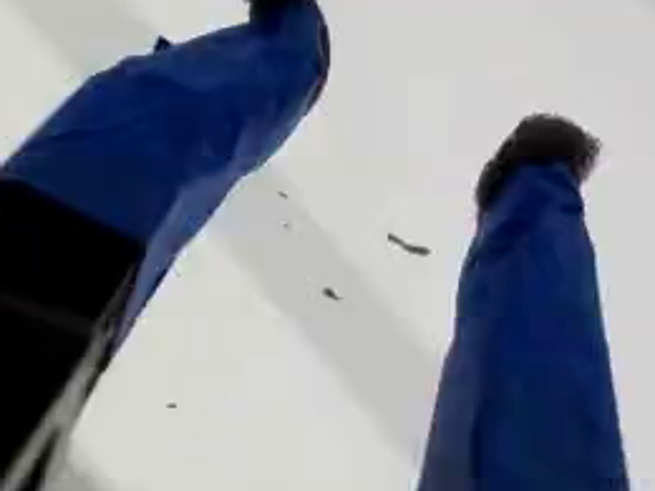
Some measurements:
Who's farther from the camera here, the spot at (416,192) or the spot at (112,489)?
the spot at (112,489)
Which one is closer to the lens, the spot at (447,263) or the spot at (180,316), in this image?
the spot at (447,263)
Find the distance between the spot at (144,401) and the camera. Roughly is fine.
roughly 37cm
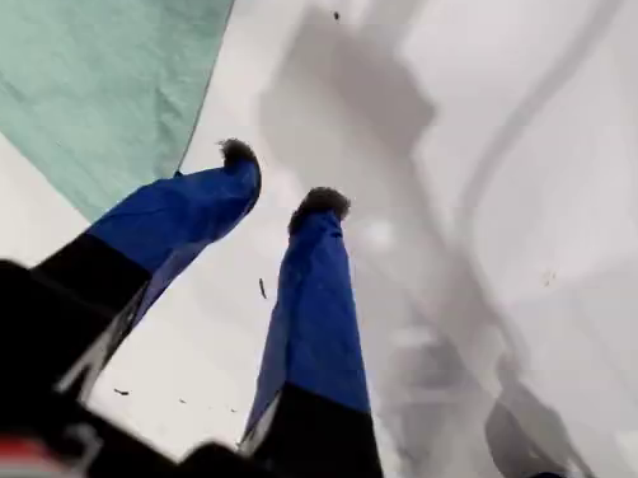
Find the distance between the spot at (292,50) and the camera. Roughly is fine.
roughly 27cm
